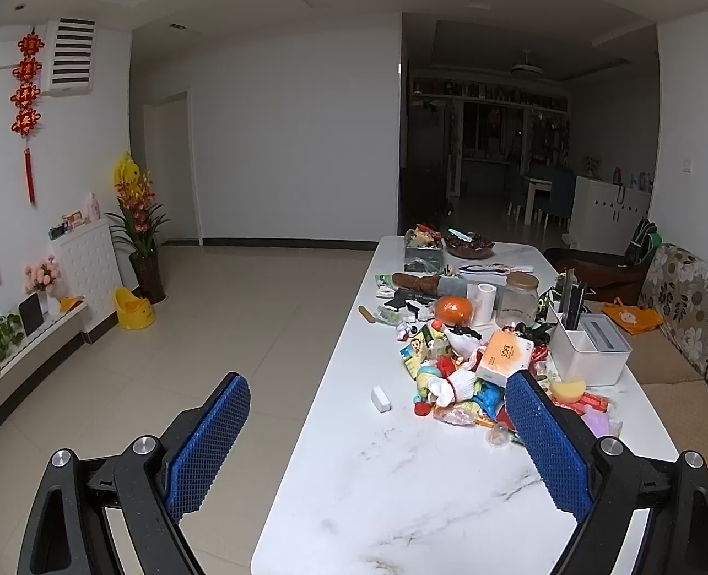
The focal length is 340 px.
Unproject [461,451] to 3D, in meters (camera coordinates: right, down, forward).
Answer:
(0.181, 0.283, 0.512)

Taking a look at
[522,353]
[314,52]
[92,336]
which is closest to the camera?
[522,353]

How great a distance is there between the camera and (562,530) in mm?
333

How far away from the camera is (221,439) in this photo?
9.9 cm

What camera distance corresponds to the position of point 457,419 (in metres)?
0.563

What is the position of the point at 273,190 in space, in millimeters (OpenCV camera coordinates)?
(-841, -993, 3338)

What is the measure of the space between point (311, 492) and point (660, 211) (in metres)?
2.600

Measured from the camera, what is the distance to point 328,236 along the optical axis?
3456 mm

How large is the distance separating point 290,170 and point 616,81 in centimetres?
453.5

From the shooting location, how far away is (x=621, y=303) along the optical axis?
60.35 inches

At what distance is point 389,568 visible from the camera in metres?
0.333

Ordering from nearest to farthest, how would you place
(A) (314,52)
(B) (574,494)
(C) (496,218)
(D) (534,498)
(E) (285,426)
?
(B) (574,494) → (D) (534,498) → (E) (285,426) → (A) (314,52) → (C) (496,218)

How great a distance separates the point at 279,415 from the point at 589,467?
1.544 metres

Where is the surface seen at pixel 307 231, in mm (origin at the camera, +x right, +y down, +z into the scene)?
(-490, -579, 3470)

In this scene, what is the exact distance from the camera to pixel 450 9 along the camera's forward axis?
223.9cm

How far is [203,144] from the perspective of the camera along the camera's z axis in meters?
3.216

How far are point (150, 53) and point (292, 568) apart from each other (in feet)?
14.262

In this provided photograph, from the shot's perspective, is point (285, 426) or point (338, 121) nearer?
point (285, 426)

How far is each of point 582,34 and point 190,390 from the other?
4350 mm

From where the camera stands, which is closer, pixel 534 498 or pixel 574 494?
pixel 574 494

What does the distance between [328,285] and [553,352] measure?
2116mm

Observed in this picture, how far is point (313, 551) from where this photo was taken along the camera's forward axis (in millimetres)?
360

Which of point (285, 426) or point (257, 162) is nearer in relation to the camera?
point (285, 426)
